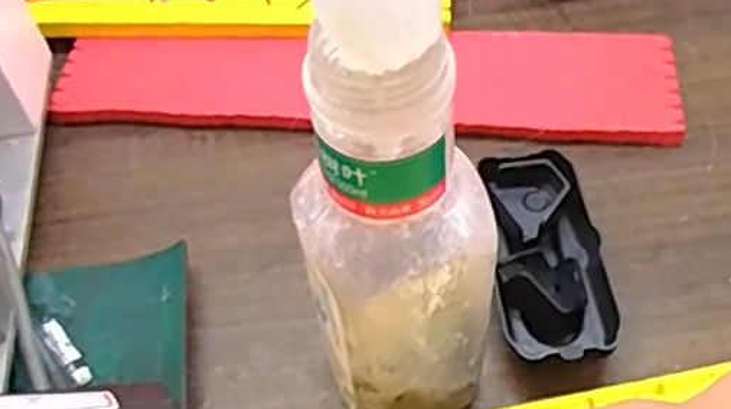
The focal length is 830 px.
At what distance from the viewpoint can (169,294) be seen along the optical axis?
392 mm

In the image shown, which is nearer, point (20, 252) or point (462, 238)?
point (462, 238)

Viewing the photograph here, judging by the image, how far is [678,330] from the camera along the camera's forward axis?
0.37 m

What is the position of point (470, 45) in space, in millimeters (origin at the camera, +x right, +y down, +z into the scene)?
(61, -92, 477)

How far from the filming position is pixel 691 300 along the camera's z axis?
383 millimetres

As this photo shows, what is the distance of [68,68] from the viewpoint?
48.9cm

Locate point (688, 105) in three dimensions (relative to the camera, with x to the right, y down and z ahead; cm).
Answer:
(17.9, -5.5, 45.0)

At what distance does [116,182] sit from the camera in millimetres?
451

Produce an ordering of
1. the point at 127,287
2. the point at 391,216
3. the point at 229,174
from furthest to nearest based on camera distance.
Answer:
the point at 229,174 > the point at 127,287 > the point at 391,216

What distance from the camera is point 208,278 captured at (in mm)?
408

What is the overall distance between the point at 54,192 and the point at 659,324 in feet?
1.03

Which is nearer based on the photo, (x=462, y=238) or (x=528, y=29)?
(x=462, y=238)

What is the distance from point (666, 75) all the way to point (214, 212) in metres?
0.26

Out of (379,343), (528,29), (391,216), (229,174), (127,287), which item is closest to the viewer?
(391,216)

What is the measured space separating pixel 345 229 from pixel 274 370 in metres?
0.15

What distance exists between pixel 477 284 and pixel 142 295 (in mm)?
190

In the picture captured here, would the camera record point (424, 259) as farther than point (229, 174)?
No

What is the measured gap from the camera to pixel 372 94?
0.681ft

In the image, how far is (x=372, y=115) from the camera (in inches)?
8.44

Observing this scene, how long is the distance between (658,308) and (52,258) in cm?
30.0

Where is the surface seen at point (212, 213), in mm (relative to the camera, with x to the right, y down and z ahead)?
(-79, 5, 432)

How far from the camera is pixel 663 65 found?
461mm

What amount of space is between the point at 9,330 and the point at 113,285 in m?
0.05
